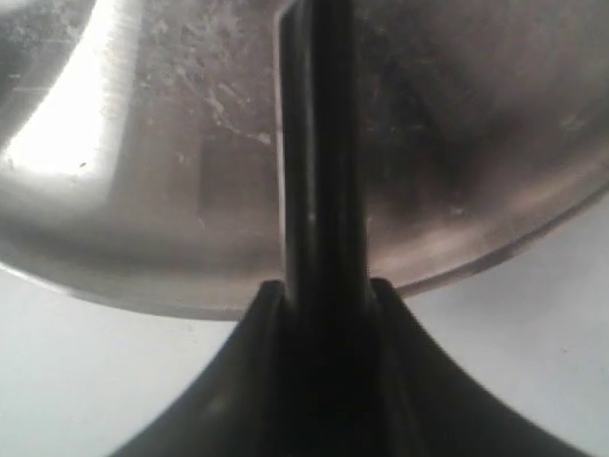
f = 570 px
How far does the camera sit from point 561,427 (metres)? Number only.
0.171
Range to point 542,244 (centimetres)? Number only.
15.2
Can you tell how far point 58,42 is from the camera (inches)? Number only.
5.8
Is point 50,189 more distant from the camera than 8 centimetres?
yep
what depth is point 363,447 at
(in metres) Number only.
0.101
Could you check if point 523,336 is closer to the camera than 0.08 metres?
nope
